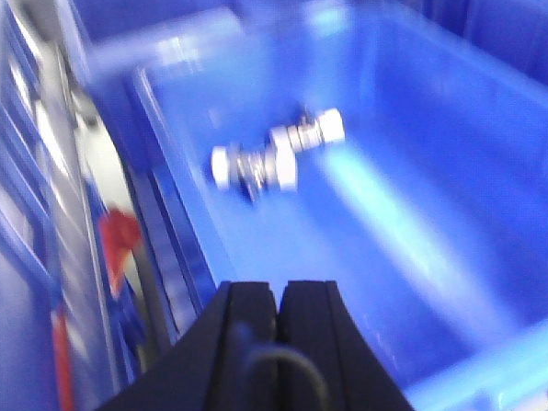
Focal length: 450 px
1. At which pixel can you see a metal valve, and how far away, in metres? (Use 'N/A' if it's out of view.)
(276, 156), 0.525 m
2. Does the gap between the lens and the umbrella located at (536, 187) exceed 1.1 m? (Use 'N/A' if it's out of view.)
N/A
3. i need the depth for the blue box located at (447, 119)
[metres] Number only. (Use 'N/A' if it's out of view.)
0.510
4. How far away from the viewer does the spot at (325, 403) sit in metres? Number only.
0.074
